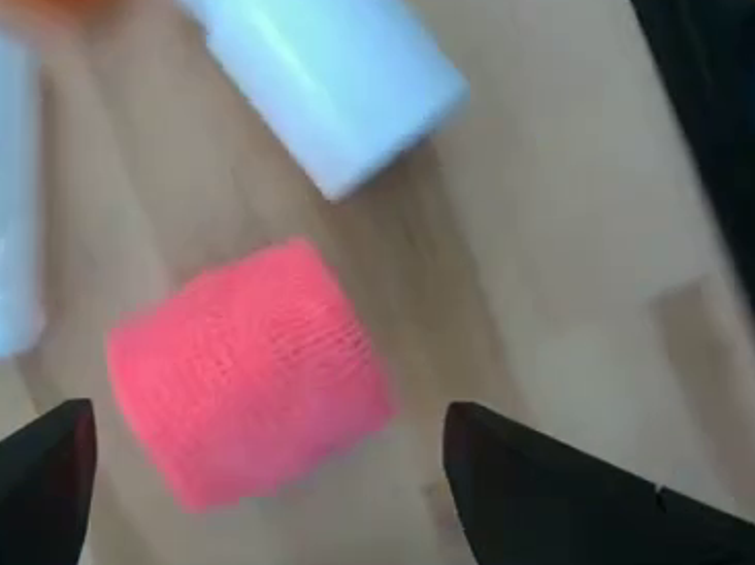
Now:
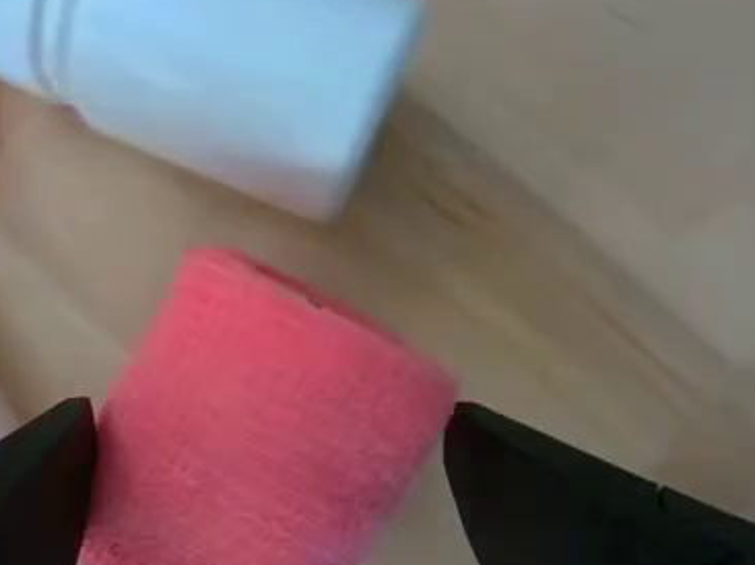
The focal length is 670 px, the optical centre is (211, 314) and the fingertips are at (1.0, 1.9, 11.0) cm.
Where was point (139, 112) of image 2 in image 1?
[253, 62]
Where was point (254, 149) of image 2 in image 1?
[316, 131]
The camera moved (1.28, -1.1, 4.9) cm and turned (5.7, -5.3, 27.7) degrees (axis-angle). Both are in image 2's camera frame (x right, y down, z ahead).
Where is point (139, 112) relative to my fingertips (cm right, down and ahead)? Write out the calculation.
Match in image 1: (253, 62)
Lens distortion: small
Without the rotation = (253, 62) rotated by (-5.7, 5.3, -27.7) degrees = (208, 127)
Parallax in x = 208 − 139 = 69 px
Pixels from centre = 208 − 211 = -3 px
Depth = (focal length × move right − pixels from centre × move ahead) ÷ parallax = (670 × 1.28 − (-3) × 4.9) ÷ 69 = (857.6 − (-14.7)) ÷ 69 = 872.3 ÷ 69 = 12.6 cm
Right of the camera = (x − centre x) × depth ÷ focal length = (139 − 211) × 12.6 ÷ 670 = -1.4 cm
Down from the camera = (y − centre y) × depth ÷ focal length = (112 − 314) × 12.6 ÷ 670 = -3.8 cm
Offset = (right, down, depth) − fingertips = (-1.4, -3.8, 12.6) − (1.0, 1.9, 11.0) = (-2.4, -5.7, 1.6) cm
Would the fingertips close on that exact spot? no
